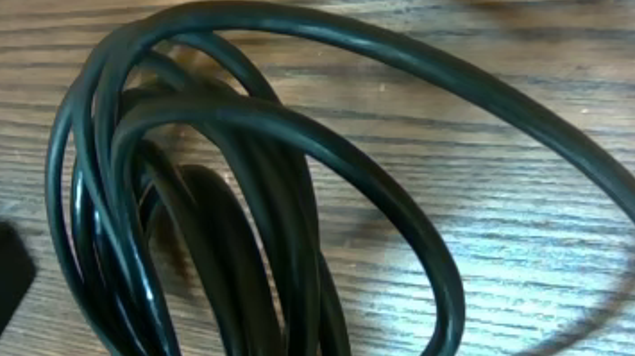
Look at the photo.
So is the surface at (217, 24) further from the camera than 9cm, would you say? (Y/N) Y
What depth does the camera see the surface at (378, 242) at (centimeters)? About 14.6cm.
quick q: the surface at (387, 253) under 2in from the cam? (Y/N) N
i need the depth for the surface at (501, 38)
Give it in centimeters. Approximately 12.0cm.
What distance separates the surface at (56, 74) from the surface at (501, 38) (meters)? About 0.116m apart.
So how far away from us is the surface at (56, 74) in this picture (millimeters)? Depth: 158mm.
